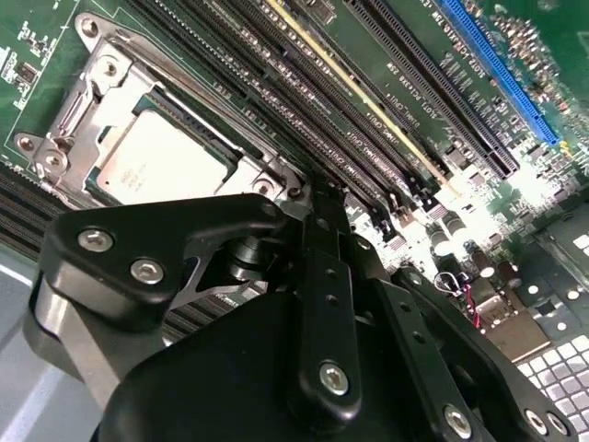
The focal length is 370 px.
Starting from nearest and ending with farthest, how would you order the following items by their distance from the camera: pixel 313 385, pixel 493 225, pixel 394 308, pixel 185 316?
1. pixel 313 385
2. pixel 394 308
3. pixel 493 225
4. pixel 185 316

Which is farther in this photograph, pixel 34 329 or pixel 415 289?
pixel 415 289

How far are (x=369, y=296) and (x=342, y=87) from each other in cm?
7.5

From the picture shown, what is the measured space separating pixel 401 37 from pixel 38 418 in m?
0.20

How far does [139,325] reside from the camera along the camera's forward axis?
7.1cm

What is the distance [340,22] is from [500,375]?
11.4 cm

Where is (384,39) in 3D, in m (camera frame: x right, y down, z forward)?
(0.029, -0.058, 0.117)

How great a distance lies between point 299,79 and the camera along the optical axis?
129 millimetres

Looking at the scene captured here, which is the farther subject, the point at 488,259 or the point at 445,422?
the point at 488,259

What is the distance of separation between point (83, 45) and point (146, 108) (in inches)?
1.15

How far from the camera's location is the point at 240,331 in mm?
75

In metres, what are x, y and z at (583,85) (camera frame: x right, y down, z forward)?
(0.069, -0.031, 0.085)

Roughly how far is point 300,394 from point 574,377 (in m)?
0.14

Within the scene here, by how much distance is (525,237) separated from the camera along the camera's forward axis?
0.550ft

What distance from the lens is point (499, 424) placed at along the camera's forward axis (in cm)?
8.0

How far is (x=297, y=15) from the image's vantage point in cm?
11.9

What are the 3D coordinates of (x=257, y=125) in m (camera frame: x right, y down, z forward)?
(-0.014, -0.035, 0.139)

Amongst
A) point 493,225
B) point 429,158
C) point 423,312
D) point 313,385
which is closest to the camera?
point 313,385

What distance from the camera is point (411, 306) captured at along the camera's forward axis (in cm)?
9.5

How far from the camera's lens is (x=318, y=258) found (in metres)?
0.10

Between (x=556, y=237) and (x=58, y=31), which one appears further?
(x=556, y=237)

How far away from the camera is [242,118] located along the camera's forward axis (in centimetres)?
13.8

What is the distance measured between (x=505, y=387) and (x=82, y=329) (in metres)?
0.09
